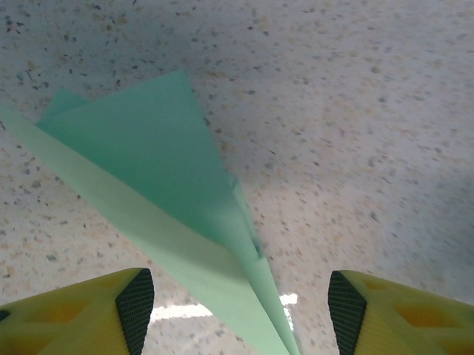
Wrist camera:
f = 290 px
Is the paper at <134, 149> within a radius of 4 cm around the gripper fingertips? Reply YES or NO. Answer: NO.
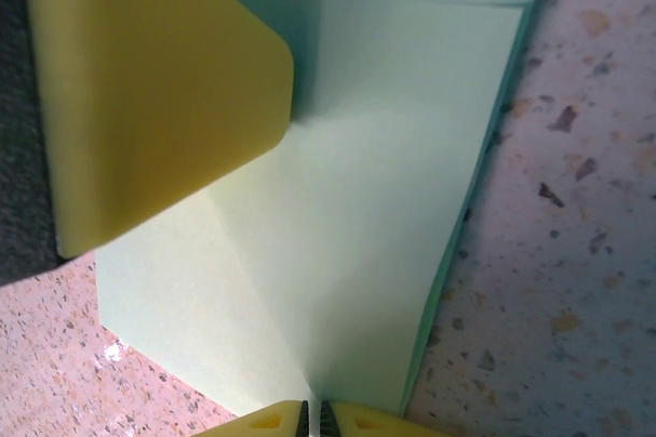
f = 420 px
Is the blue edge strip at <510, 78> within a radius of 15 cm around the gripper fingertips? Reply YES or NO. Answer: YES.
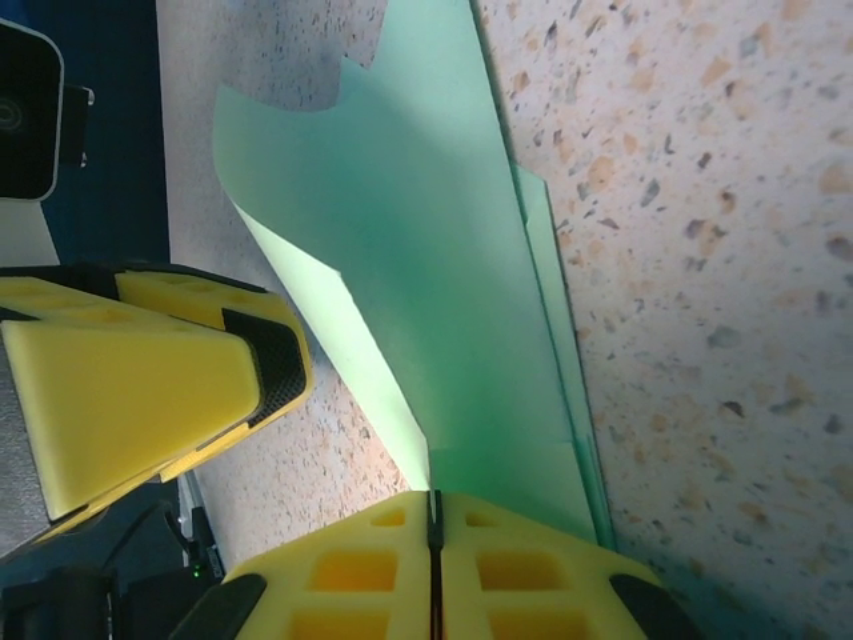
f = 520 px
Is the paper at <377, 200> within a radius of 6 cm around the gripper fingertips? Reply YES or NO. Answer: NO.
